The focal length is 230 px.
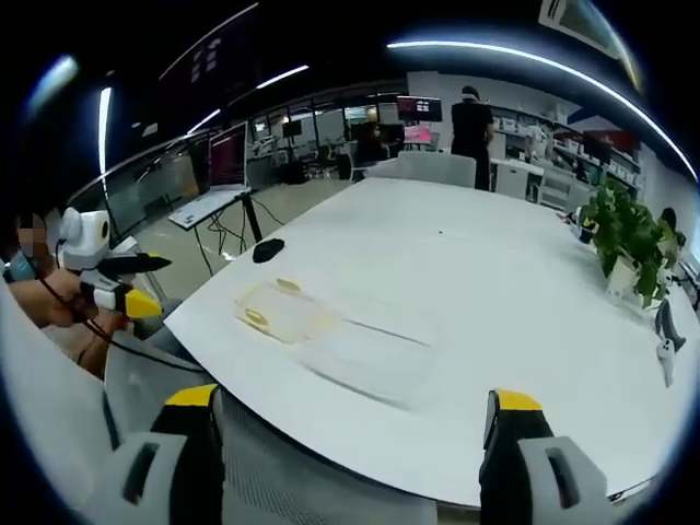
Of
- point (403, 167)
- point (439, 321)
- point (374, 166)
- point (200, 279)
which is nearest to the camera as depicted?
point (439, 321)

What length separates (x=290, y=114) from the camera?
4215 mm

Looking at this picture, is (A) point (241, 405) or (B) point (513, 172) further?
(B) point (513, 172)

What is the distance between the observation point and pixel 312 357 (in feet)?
1.08

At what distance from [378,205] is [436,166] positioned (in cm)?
51.8

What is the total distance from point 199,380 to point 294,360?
6.87 inches

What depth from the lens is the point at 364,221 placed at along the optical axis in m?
0.71

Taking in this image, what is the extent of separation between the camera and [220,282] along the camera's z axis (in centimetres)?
52.2

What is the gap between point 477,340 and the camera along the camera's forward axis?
31.5cm

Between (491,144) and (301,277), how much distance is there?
116.63 inches

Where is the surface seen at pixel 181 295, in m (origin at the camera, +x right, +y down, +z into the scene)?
(-1.520, 0.147, 1.644)

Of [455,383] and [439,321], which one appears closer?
[455,383]

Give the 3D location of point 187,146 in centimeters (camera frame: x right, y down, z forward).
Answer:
(-370.3, -301.7, 355.9)

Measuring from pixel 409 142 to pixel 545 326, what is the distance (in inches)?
124.85

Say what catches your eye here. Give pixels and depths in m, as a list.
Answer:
- chair (317, 476): 0.204 m

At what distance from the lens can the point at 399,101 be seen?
228.8 centimetres

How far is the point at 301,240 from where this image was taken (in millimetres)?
652

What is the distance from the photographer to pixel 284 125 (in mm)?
3991
